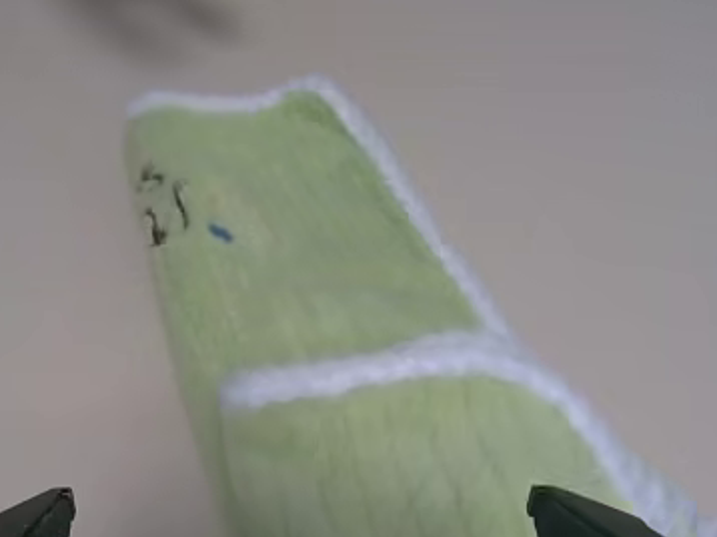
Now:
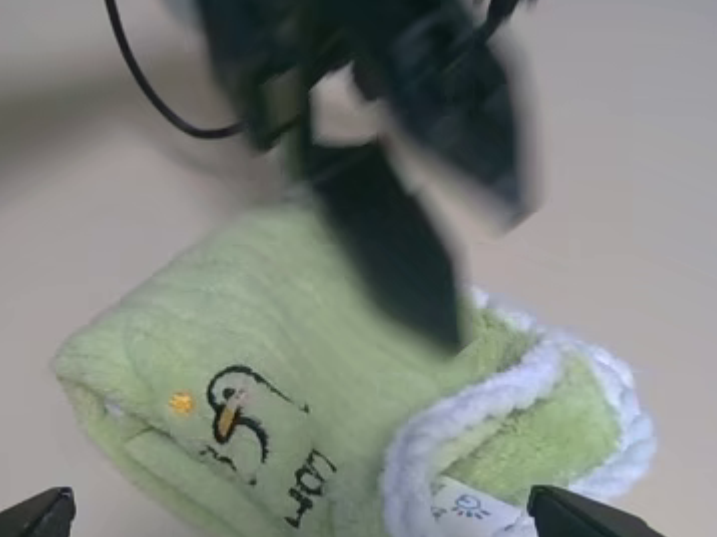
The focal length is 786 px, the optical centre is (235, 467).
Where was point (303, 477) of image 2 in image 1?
moved
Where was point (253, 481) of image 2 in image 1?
moved
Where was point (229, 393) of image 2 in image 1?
moved
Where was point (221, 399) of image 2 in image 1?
moved
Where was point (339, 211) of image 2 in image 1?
moved
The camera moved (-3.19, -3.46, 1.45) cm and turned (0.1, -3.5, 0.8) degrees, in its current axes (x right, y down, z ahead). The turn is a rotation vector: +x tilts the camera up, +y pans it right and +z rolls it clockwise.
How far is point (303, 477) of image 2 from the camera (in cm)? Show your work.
In image 1: it moved, so can't triangulate
Estimated depth ≈ 25.4 cm
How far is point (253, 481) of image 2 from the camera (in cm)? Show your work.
In image 1: it moved, so can't triangulate
Estimated depth ≈ 25.6 cm
